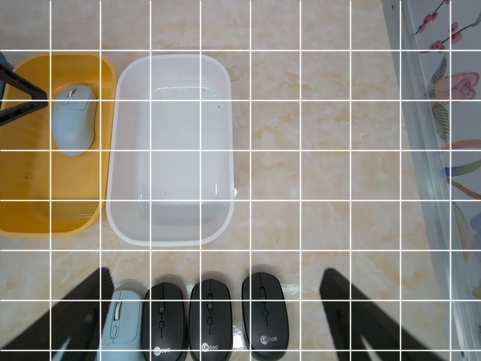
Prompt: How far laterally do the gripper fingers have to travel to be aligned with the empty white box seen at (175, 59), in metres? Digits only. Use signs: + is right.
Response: -0.063

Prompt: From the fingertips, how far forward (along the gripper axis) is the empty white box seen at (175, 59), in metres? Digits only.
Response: 0.287

